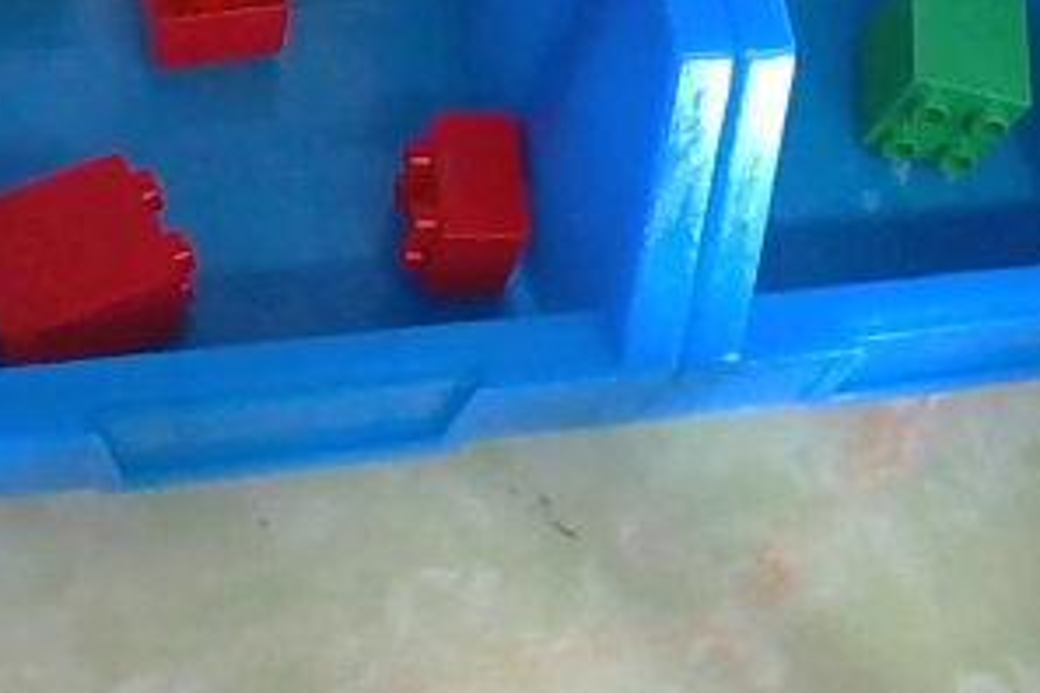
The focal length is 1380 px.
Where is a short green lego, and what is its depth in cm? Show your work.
Location: (950, 36)
Edges: (861, 61), (1032, 73)
Apparent span = sqrt((1032 - 861)^2 + (73 - 61)^2) = 171 px
Real span: about 4.3 cm
Depth = focal length * real span / apparent span = 1380 * 4.3 / 171 = 34.7 cm
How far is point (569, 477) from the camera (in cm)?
31.7
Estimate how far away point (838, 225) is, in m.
0.355
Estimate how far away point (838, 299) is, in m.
0.284
